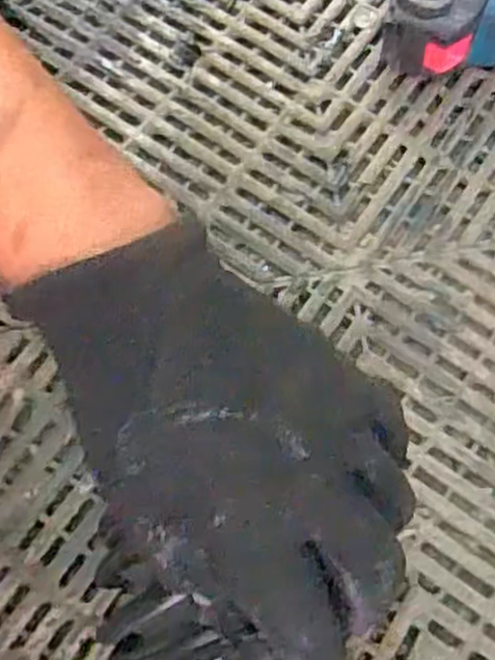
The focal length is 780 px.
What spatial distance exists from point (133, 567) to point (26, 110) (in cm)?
17.1

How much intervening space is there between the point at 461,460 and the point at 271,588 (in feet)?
0.542

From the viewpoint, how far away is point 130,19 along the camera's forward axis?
0.458 metres

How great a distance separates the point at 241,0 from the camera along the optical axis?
452mm

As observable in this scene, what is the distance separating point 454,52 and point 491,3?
3.8 cm

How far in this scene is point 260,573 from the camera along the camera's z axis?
0.808ft

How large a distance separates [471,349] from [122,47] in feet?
0.867

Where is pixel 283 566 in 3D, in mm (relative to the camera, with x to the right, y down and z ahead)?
(12, 69, 245)

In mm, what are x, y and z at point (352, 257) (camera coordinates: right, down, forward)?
(56, -39, 411)

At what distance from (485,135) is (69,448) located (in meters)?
0.273

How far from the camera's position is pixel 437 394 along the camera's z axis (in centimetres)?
39.0

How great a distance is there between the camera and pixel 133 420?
0.241 meters

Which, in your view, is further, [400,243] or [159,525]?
[400,243]

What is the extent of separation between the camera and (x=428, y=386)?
0.391m

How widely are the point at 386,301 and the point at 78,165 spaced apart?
0.654ft

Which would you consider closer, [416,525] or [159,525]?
[159,525]

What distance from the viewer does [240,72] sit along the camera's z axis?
0.442m

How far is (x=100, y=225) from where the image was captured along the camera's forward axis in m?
0.251

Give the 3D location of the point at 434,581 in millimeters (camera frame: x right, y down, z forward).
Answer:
(87, 113, 369)

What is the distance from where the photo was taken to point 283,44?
44.1cm
